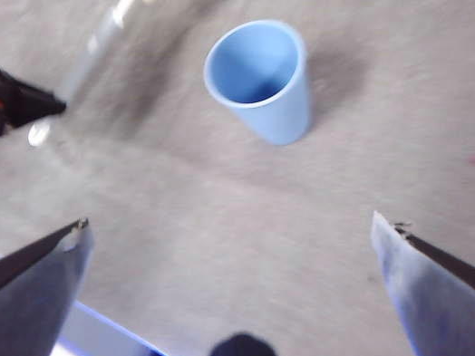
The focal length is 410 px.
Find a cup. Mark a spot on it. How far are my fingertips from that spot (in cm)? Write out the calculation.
Where the fingertips would meet: at (236, 229), depth: about 13.4 cm
Cup: at (256, 63), depth: about 38.3 cm
Ahead = object depth - fingertip depth = 38.3 - 13.4 = 24.9 cm
Right of the fingertips: about 1.9 cm
Down from the fingertips: about -10.8 cm
Total distance = sqrt(ahead^2 + right^2 + down^2) = sqrt(24.9^2 + 1.9^2 + (-10.8)^2) = 27.2 cm
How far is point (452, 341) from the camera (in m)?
0.095
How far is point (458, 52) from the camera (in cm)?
39.3
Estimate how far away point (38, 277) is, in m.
0.098
